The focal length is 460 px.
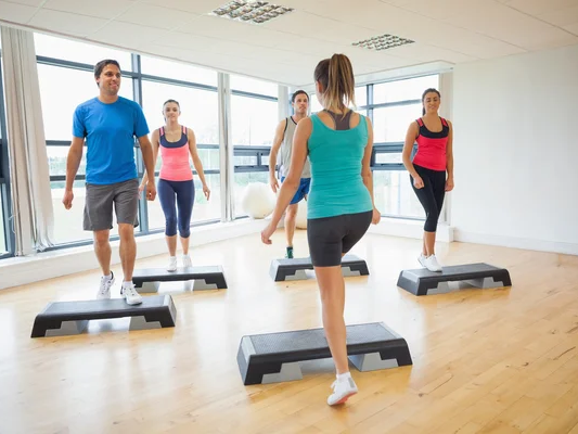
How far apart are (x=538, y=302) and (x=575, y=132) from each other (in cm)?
266

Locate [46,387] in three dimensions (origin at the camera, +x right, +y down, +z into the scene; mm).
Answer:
(-1209, 850, 2261)

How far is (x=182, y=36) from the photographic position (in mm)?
4647

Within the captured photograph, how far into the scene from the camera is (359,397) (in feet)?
6.96

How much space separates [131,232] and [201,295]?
3.16 ft

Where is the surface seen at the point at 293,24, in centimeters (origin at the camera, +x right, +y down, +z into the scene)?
(4, -181, 429)

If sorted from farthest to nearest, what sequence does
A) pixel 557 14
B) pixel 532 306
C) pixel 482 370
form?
pixel 557 14, pixel 532 306, pixel 482 370

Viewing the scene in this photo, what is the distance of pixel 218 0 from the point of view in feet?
12.1

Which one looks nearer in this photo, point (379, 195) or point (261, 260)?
point (261, 260)

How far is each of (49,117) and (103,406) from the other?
163 inches

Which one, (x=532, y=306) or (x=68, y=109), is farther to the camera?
(x=68, y=109)

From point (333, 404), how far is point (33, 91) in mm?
4332

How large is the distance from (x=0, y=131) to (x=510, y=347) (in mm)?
4851

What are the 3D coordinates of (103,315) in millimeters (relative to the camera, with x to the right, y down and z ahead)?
(-1203, 636, 2949)

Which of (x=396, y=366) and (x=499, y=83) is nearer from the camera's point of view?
(x=396, y=366)

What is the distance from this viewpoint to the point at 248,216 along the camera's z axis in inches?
292

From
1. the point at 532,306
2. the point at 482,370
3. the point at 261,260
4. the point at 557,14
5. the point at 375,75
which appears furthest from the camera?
the point at 375,75

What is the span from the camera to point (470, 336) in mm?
2838

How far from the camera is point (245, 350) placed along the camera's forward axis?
2.36 meters

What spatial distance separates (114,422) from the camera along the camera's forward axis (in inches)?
75.9

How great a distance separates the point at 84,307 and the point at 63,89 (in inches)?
135

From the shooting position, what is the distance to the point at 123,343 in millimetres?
2825

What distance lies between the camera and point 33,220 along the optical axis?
4.69 m
